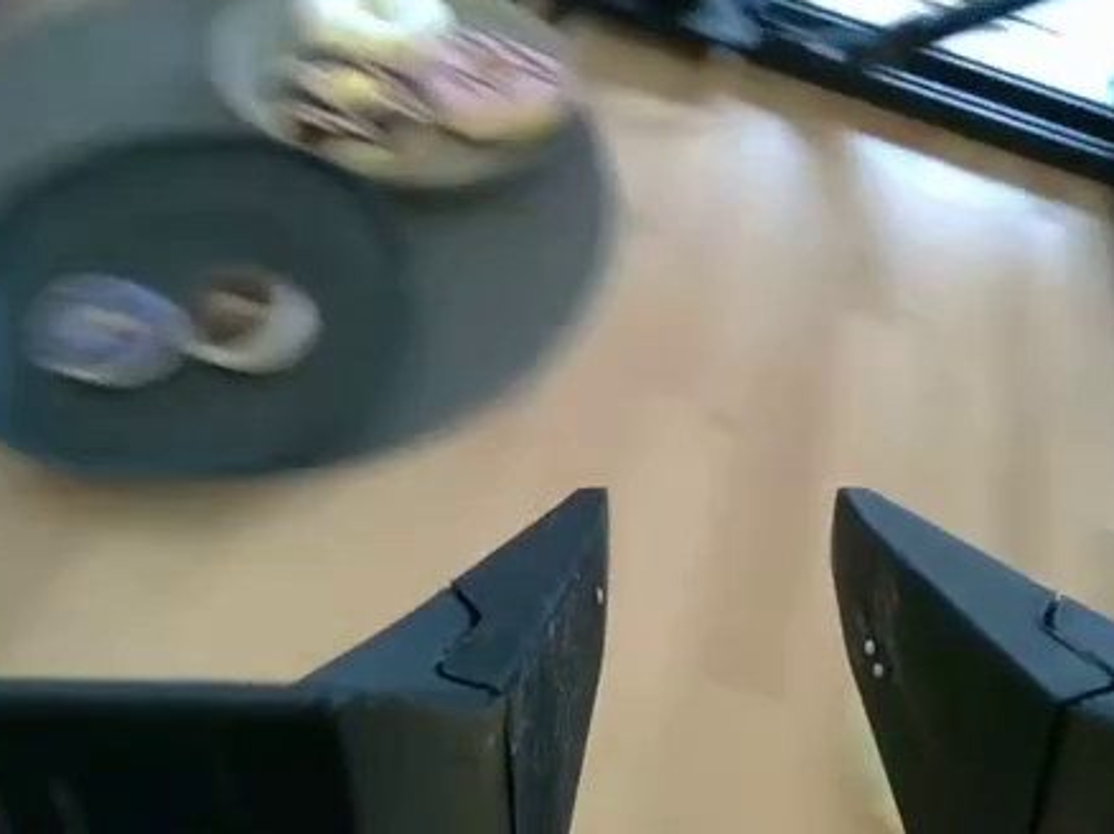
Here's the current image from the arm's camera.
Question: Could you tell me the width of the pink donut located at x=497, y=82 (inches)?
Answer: ~3.1 in.

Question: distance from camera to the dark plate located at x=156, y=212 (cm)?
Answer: ~40.1 cm.

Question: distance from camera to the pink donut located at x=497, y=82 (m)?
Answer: ~0.478 m.

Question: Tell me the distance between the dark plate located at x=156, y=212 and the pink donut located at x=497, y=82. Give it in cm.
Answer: ~19.6 cm.

